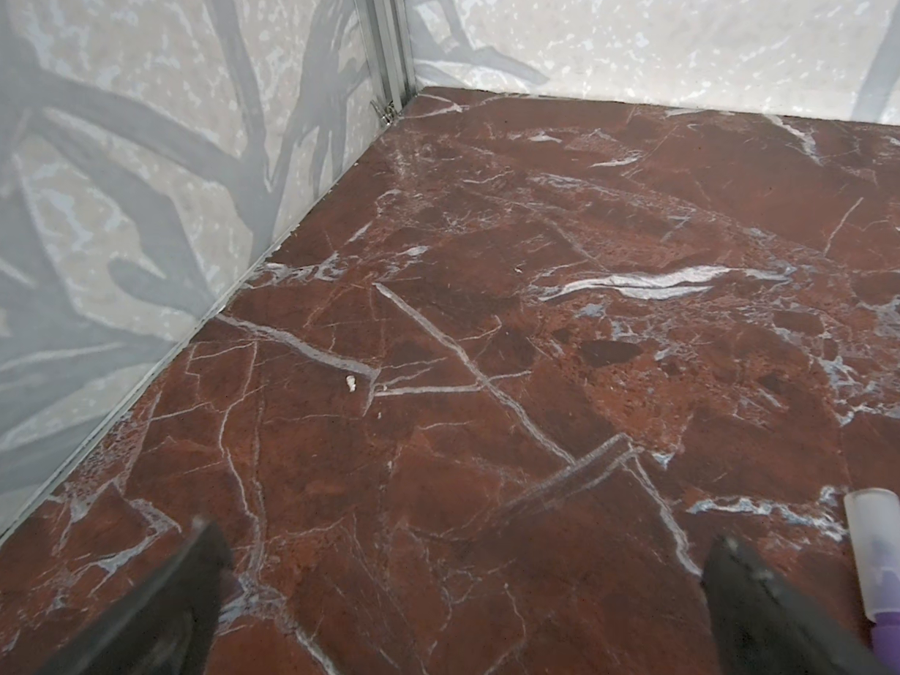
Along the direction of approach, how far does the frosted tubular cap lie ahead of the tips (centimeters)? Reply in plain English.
It's 3.1 centimetres.

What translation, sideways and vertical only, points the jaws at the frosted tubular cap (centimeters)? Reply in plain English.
12.9 centimetres right and 5.3 centimetres down to line up with the frosted tubular cap.

